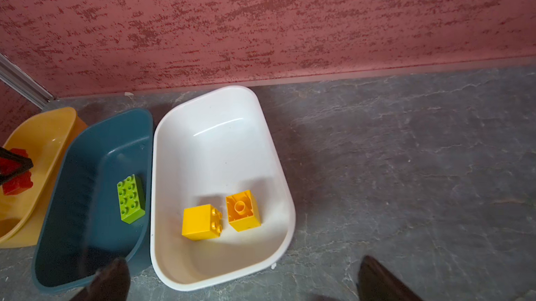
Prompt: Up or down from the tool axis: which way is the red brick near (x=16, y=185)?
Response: down

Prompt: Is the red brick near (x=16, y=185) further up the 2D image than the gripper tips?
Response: yes

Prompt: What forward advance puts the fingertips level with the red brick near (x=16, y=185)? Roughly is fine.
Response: 23 cm

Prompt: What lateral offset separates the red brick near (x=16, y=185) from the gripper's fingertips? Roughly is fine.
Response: 34 cm left

